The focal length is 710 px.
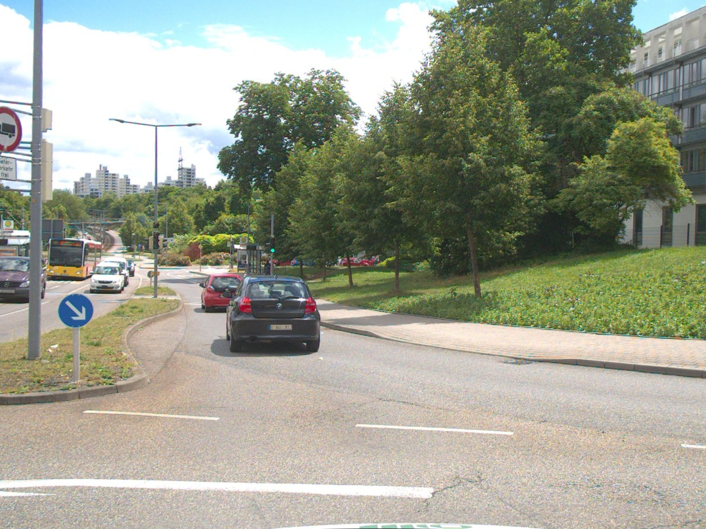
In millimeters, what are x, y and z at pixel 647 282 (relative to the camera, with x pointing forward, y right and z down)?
(19974, 8370, 501)

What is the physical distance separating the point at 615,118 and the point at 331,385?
30500mm

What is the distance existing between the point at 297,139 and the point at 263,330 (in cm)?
5414

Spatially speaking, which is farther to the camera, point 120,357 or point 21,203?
point 120,357

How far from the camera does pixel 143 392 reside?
30.2 feet

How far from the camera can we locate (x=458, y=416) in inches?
293

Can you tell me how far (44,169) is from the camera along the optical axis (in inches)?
410

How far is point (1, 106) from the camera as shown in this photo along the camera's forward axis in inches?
378

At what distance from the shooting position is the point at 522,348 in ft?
45.0

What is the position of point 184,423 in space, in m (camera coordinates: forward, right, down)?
(7.50, -1.76, 1.58)

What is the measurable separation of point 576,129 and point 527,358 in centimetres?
2571

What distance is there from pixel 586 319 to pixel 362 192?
16.0 metres

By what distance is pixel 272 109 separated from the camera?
65764mm

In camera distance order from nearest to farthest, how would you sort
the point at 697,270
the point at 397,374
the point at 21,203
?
the point at 21,203, the point at 397,374, the point at 697,270

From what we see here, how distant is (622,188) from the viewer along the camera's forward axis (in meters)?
32.3

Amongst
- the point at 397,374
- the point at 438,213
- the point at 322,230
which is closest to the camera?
the point at 397,374

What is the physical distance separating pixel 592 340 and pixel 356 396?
6.85 metres

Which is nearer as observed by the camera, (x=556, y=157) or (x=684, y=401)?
(x=684, y=401)

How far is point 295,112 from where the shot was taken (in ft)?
217

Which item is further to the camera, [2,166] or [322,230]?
[322,230]

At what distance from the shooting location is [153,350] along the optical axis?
14.2 meters

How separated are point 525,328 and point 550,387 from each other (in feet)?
25.4

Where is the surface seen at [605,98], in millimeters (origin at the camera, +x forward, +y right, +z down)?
(35721, 12826, -8039)
